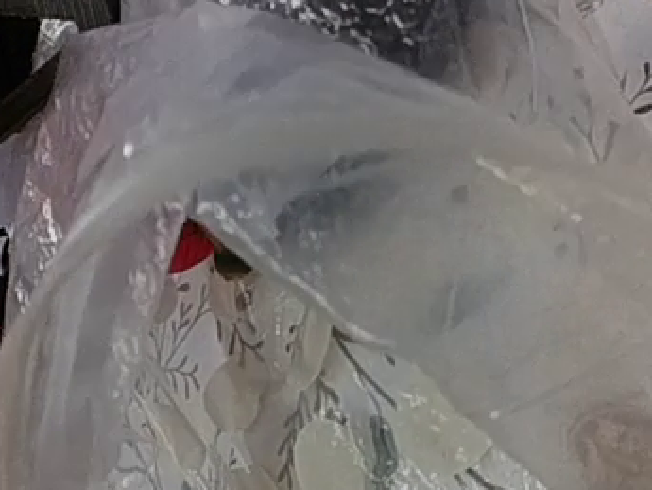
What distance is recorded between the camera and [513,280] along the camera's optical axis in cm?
14.1

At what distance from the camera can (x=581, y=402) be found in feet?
0.400

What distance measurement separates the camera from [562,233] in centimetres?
13.2

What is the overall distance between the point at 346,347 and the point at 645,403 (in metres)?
0.091

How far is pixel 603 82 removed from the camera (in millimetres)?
137

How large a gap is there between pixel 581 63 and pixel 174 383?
198mm

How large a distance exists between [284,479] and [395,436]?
49 mm

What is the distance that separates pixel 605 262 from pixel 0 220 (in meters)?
0.693

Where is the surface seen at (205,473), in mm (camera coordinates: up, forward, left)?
(-83, 224, 46)

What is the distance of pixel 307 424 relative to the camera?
0.617 feet

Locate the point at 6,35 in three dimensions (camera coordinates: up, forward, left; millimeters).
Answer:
(78, 218, 124)

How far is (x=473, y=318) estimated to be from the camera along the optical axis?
0.148 meters

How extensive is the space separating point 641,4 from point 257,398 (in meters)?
0.166

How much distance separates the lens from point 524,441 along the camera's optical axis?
0.426 ft

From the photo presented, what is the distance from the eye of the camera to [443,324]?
0.154 metres

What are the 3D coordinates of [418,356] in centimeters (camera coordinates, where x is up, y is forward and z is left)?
(-2.8, 16.0, -2.3)

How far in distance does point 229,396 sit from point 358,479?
2.88 inches

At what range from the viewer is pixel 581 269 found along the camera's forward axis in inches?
5.06
